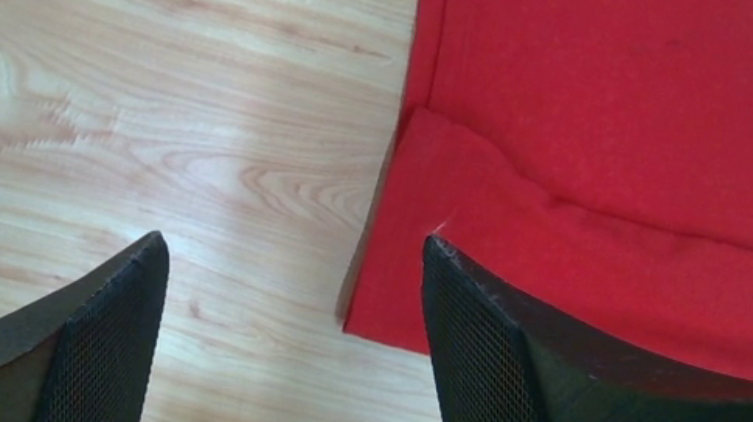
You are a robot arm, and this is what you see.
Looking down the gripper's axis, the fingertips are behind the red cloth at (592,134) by 153 millimetres.
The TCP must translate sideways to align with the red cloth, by 164 millimetres to the right.
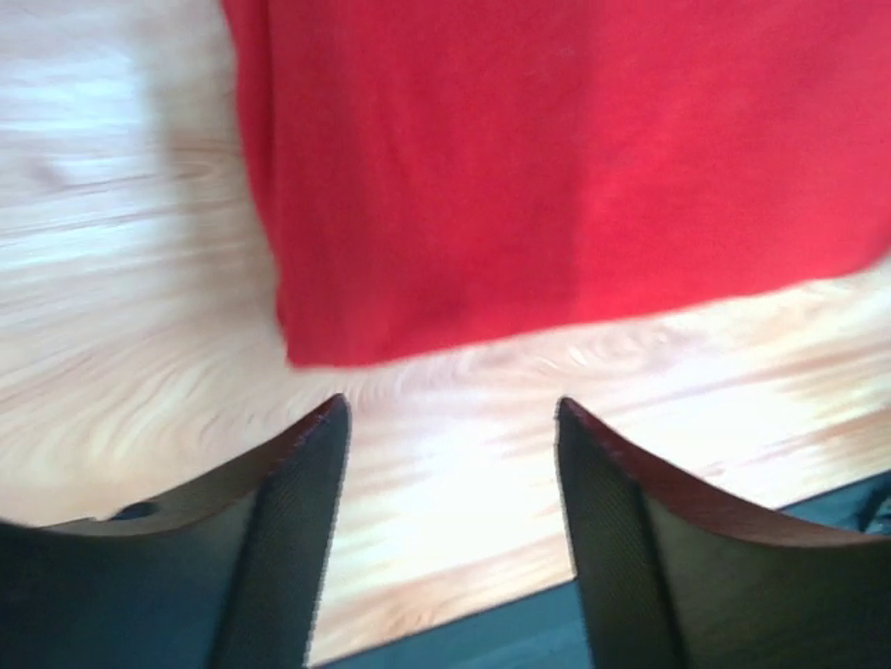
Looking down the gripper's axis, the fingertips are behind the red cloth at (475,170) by 56 millimetres.
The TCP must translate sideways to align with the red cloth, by 7 millimetres to the right.
